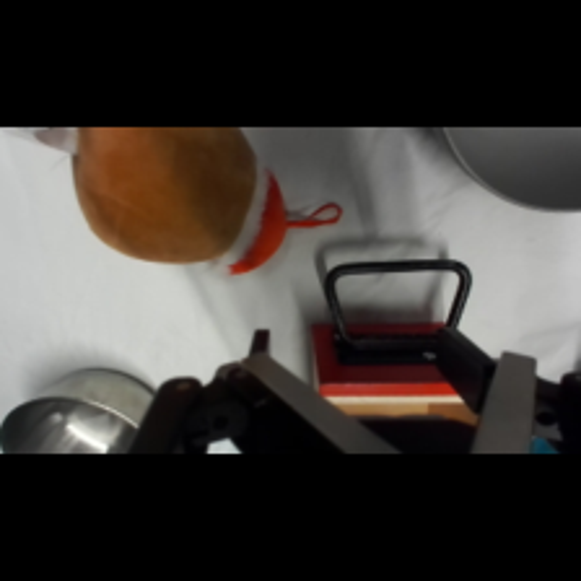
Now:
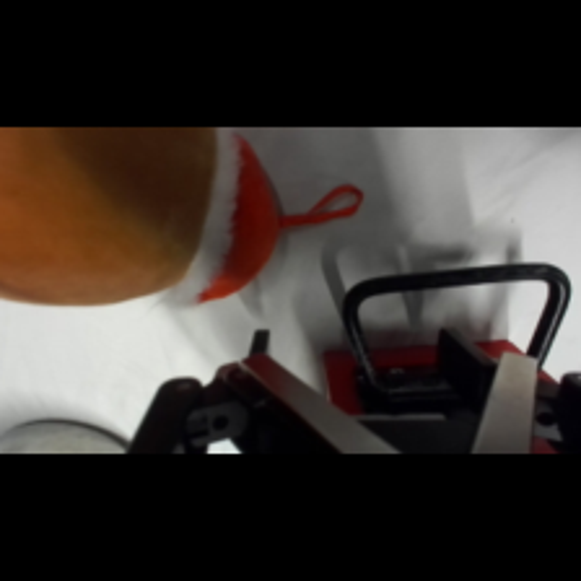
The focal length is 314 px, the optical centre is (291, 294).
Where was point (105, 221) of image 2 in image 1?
[200, 210]
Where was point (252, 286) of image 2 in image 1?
[264, 268]
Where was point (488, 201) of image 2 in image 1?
[424, 217]
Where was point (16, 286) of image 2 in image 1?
[147, 243]
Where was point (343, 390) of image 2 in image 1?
[324, 342]
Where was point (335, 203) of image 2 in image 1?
[324, 215]
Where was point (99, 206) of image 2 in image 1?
[199, 202]
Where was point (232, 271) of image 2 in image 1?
[257, 250]
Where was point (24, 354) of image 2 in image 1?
[91, 312]
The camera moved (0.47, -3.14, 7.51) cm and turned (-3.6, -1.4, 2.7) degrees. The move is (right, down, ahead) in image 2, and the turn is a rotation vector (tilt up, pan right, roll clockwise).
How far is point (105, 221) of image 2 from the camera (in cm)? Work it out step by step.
In image 1: (200, 210)
Lens distortion: small
Without the rotation = (200, 210) rotated by (3.6, 1.4, -2.7) degrees = (202, 193)
Shift in x = 202 − 105 = 97 px
Pixels from centre = 202 − 291 = -89 px
Depth = (focal length × move right − pixels from centre × move ahead) ÷ shift = (314 × 0.47 − (-89) × 7.51) ÷ 97 = (147.58 − (-668.39)) ÷ 97 = 815.97 ÷ 97 = 8.4 cm
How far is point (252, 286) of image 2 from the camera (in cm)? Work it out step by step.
In image 1: (264, 268)
Lens distortion: small
Without the rotation = (264, 268) rotated by (3.6, 1.4, -2.7) degrees = (270, 249)
Shift in y = 249 − 286 = -37 px
Pixels from centre = 249 − 294 = -45 px
Depth = (focal length × move down − pixels from centre × move ahead) ÷ shift = (314 × (-3.14) − (-45) × 7.51) ÷ (-37) = (-985.96 − (-337.95)) ÷ (-37) = -648.01 ÷ (-37) = 17.5 cm
